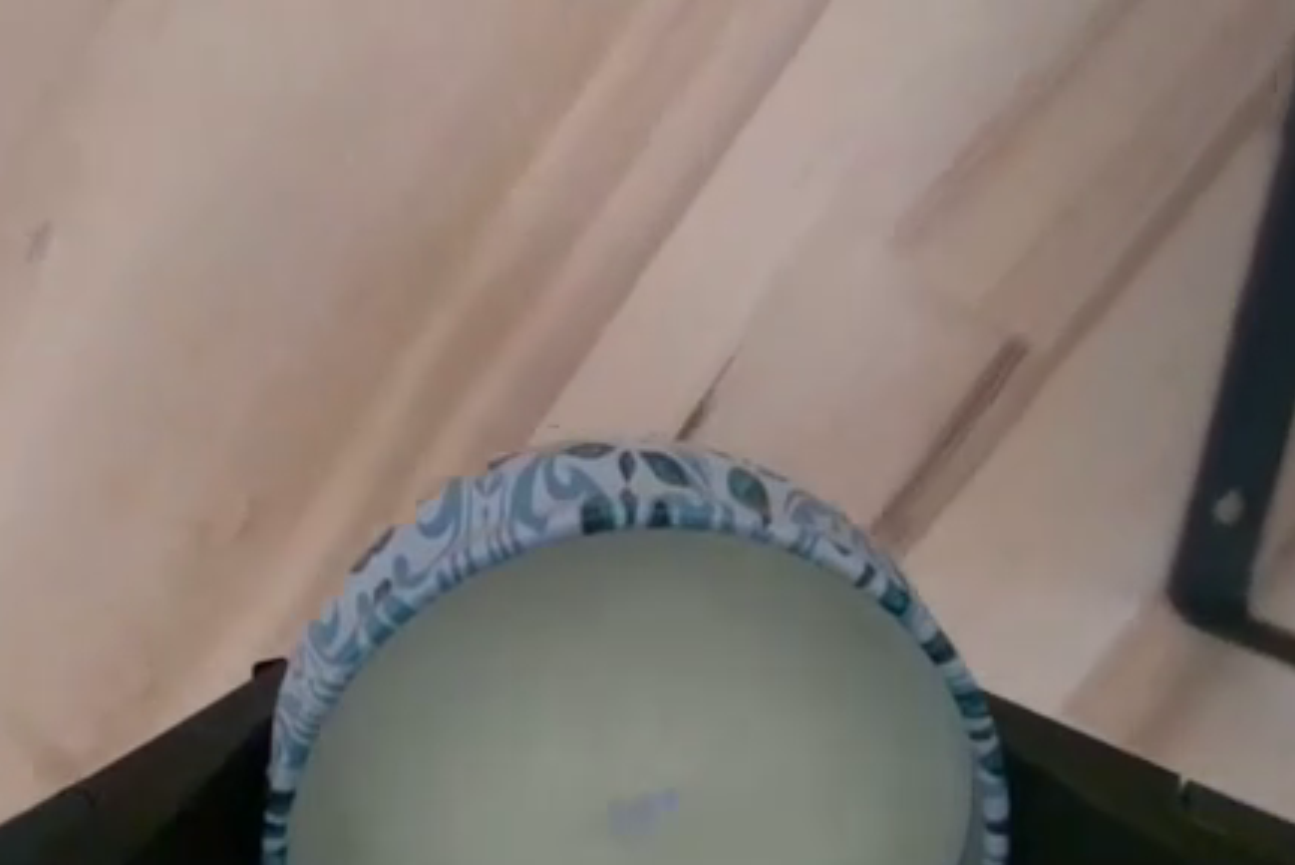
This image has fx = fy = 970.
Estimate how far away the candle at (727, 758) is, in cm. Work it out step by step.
Real span ≈ 6.0 cm
Edge pixels: (273, 758), (1000, 758)
Span in pixels = 1000 - 273 = 727 px
Distance = focal length * real span / span in pixels = 970 * 6.0 / 727 = 8.0 cm
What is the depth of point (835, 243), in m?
0.164
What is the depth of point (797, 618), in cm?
8.0
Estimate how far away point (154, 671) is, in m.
0.175
